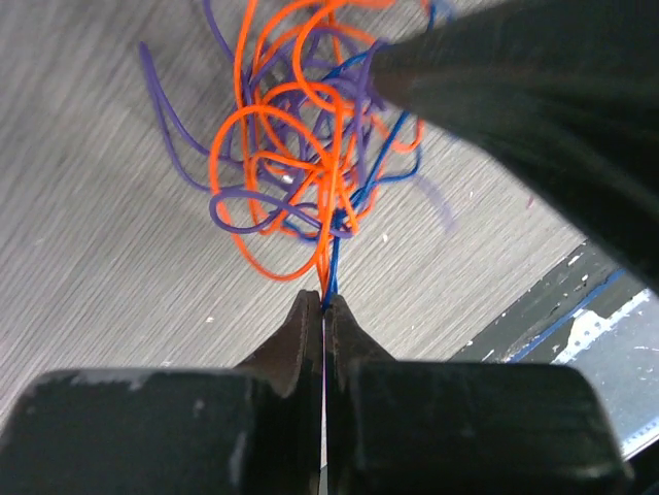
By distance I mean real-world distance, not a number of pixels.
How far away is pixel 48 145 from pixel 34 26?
3.5 centimetres

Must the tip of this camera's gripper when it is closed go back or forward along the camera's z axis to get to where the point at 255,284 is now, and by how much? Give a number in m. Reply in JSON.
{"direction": "forward", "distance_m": 0.044}

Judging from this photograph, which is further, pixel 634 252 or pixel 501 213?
pixel 501 213

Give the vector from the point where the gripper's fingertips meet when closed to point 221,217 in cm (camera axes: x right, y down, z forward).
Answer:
(-4.1, -3.2, 1.8)

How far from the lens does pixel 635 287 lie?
314 mm

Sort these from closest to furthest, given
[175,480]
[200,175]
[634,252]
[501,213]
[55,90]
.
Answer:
[175,480] → [634,252] → [55,90] → [200,175] → [501,213]

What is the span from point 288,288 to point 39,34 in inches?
5.28

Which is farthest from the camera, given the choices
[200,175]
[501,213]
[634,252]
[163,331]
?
[501,213]

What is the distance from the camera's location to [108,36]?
0.395 feet

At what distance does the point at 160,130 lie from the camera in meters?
0.140

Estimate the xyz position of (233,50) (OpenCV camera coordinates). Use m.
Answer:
(-0.032, -0.066, 0.134)

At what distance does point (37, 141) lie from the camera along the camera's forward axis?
0.426 feet

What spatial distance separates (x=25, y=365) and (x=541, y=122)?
215 millimetres

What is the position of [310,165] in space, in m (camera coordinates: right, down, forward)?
(-0.007, -0.029, 0.139)

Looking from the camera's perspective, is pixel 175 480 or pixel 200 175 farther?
pixel 200 175

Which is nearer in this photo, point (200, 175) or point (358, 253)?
point (200, 175)

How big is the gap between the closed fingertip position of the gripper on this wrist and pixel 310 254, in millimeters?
47

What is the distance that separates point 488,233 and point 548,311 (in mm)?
115

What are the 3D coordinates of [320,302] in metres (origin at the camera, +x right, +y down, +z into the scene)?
(-0.003, 0.017, 0.128)

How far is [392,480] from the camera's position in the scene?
1.15 inches

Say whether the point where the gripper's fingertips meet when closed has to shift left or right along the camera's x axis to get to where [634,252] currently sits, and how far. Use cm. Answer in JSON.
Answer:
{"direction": "right", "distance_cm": 5.9}

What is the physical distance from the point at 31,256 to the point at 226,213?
0.073m

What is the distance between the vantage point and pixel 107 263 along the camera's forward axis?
162 mm

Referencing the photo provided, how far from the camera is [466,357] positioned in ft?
0.973

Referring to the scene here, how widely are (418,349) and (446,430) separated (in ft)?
0.817

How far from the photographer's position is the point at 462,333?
27.7 centimetres

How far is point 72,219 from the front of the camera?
147 mm
